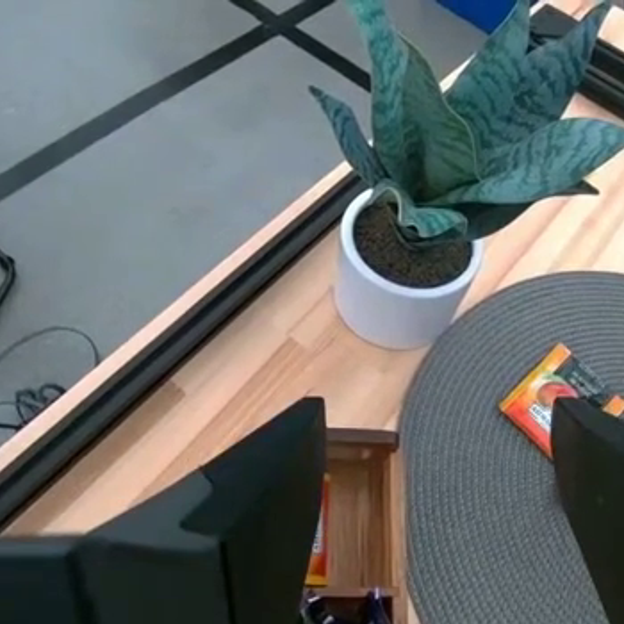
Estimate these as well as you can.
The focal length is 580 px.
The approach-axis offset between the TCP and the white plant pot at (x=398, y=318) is 26.6 centimetres.
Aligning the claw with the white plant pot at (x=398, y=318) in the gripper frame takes 0.5 centimetres to the left and 7.1 centimetres down.
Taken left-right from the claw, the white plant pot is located 0.5 centimetres to the left.
